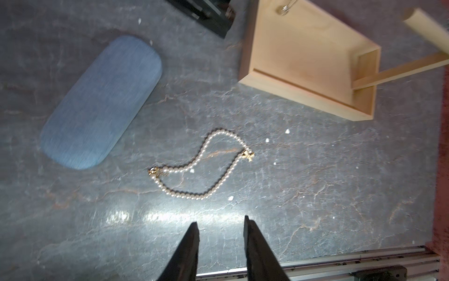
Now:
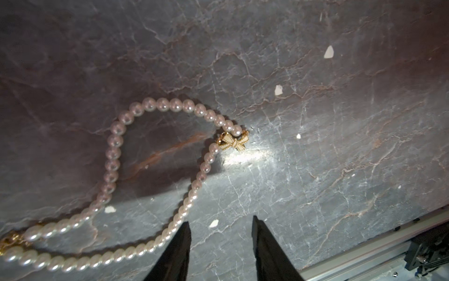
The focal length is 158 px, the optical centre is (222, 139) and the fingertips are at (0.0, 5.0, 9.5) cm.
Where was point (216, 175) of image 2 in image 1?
[237, 170]
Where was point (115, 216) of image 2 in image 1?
[193, 175]
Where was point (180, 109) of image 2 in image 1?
[231, 136]
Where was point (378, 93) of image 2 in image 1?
[310, 154]
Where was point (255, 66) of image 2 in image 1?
[259, 129]
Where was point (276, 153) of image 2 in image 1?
[264, 168]
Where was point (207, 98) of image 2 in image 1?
[241, 135]
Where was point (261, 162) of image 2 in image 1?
[257, 171]
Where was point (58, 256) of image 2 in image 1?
[163, 186]
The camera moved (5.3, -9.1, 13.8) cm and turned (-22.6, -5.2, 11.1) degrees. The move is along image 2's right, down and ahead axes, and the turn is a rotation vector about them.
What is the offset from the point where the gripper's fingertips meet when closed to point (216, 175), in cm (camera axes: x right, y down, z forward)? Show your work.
In image 1: (237, 170)
Lens distortion: small
With the camera's turn undone = (237, 170) rotated by (22.6, 5.2, -11.1) degrees = (252, 102)
Parallax in y = 102 - 175 = -73 px
Pixels from centre = 102 - 139 = -37 px
Depth = (focal length · move down - pixels from centre · move ahead) / parallax = (158 · (-9.1) - (-37) · 13.8) / (-73) = (-1437.8 - (-510.6)) / (-73) = -927.2 / (-73) = 12.7 cm
Right of the camera ≈ -0.5 cm
Down from the camera ≈ 2.7 cm
From the fingertips = (right, down, depth) - fingertips = (-0.5, 2.7, 12.7) - (0.0, 5.0, 9.5) = (-0.5, -2.3, 3.2) cm
Between the fingers? no
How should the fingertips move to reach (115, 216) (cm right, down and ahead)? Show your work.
In image 1: (193, 175)
Lens distortion: small
With the camera's turn undone = (193, 175) rotated by (22.6, 5.2, -11.1) degrees = (209, 116)
Parallax in y = 116 - 216 = -100 px
Pixels from centre = 116 - 139 = -23 px
Depth = (focal length · move down - pixels from centre · move ahead) / parallax = (158 · (-9.1) - (-23) · 13.8) / (-100) = (-1437.8 - (-317.4)) / (-100) = -1120.4 / (-100) = 11.2 cm
Right of the camera ≈ -7.6 cm
Down from the camera ≈ 5.1 cm
From the fingertips = (right, down, depth) - fingertips = (-7.6, 5.1, 11.2) - (0.0, 5.0, 9.5) = (-7.6, 0.1, 1.7) cm
Between the fingers? no
